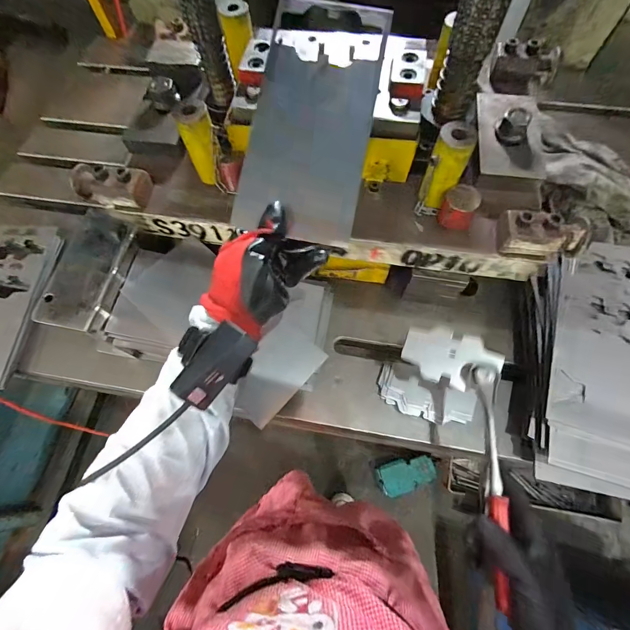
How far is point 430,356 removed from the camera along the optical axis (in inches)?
15.60

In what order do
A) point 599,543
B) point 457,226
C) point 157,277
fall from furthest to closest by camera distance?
1. point 599,543
2. point 157,277
3. point 457,226

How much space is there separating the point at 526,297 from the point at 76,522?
0.566 metres

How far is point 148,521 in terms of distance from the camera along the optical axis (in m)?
0.272

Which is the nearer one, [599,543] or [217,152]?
[217,152]

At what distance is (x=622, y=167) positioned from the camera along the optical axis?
1.963ft

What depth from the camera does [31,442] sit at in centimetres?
109.3

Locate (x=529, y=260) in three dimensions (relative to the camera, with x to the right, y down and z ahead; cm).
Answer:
(25.9, -6.6, 41.2)

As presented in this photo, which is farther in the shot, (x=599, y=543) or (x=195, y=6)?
(x=599, y=543)

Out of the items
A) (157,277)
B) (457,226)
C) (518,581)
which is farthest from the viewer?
(157,277)

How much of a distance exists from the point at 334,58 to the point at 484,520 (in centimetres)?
54.7

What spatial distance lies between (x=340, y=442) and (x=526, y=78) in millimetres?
1221

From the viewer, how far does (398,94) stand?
409mm

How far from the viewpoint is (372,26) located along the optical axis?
35.8cm

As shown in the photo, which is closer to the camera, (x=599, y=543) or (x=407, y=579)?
(x=407, y=579)

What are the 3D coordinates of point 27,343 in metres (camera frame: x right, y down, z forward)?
(-0.430, 0.042, 0.512)

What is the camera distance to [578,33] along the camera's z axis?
68.9 centimetres

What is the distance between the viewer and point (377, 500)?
1195 mm

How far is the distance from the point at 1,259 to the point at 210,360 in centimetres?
54.7

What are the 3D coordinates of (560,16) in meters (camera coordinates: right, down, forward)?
(0.477, -0.578, 0.663)

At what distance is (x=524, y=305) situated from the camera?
49.5 centimetres

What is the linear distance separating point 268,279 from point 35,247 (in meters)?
0.501

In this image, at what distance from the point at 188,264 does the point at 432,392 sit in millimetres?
374
